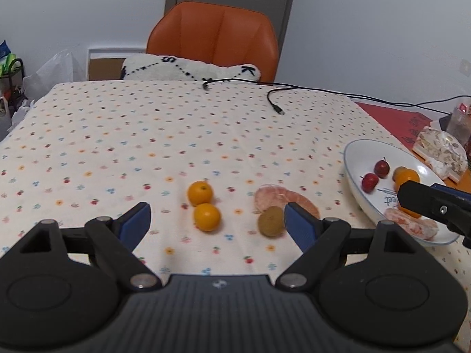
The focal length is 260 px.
Where should a text box go to avoid covering the white plate located at (361, 154), right or left?
Answer: Left.
With x increasing toward the image's left edge, which of the orange fruit located at (207, 216) or the small red fruit located at (371, 180) has the larger x?
Answer: The orange fruit.
Is it true or false that the small red fruit located at (371, 180) lies on the side of the orange fruit located at (207, 216) opposite the left?
Answer: True.
